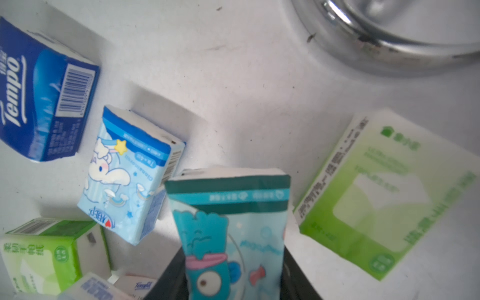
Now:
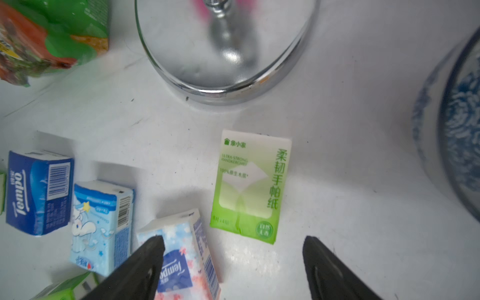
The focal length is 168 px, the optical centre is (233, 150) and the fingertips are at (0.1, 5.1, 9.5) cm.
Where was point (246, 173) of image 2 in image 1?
[397, 187]
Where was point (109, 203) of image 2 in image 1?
[158, 155]
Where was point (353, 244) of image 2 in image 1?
out of view
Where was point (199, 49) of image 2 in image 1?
out of view
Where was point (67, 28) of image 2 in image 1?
out of view
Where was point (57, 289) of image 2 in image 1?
[53, 231]
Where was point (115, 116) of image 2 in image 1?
[182, 26]
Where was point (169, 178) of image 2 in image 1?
[239, 144]
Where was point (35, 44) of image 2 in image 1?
out of view
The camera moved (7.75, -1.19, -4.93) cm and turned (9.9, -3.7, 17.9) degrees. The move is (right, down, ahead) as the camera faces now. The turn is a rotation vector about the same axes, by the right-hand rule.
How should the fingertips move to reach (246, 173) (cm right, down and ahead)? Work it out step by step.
Same point in image 1: (397, 187)
Lens distortion: small
Corrected for the turn = (397, 187) rotated by (-9.9, 3.7, -17.9) degrees = (433, 161)
Parallax in x = 433 − 246 = 187 px
Pixels from centre = 433 − 233 = 200 px
Depth = (focal length × move right − pixels from centre × move ahead) ÷ parallax = (168 × 7.75 − 200 × (-4.93)) ÷ 187 = (1302 − (-986)) ÷ 187 = 2288 ÷ 187 = 12.2 cm
Right of the camera = (x − centre x) × depth ÷ focal length = (246 − 233) × 12.2 ÷ 168 = 0.9 cm
Down from the camera = (y − centre y) × depth ÷ focal length = (173 − 150) × 12.2 ÷ 168 = 1.7 cm
Offset = (right, down, depth) − fingertips = (0.9, 1.7, 12.2) − (0.1, 5.1, 9.5) = (0.8, -3.4, 2.7) cm
Would the fingertips close on that exact spot? no
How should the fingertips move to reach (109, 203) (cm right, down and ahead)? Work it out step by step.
Same point in image 1: (158, 155)
Lens distortion: small
Corrected for the turn = (158, 155) rotated by (-9.9, 3.7, -17.9) degrees = (178, 205)
Parallax in x = 178 − 109 = 69 px
Pixels from centre = 178 − 233 = -55 px
Depth = (focal length × move right − pixels from centre × move ahead) ÷ parallax = (168 × 7.75 − (-55) × (-4.93)) ÷ 69 = (1302 − 271.15) ÷ 69 = 1030.85 ÷ 69 = 14.9 cm
Right of the camera ≈ -11.0 cm
Down from the camera ≈ 4.4 cm
Offset = (right, down, depth) − fingertips = (-11.0, 4.4, 14.9) − (0.1, 5.1, 9.5) = (-11.1, -0.7, 5.4) cm
Would the fingertips close on that exact spot? no
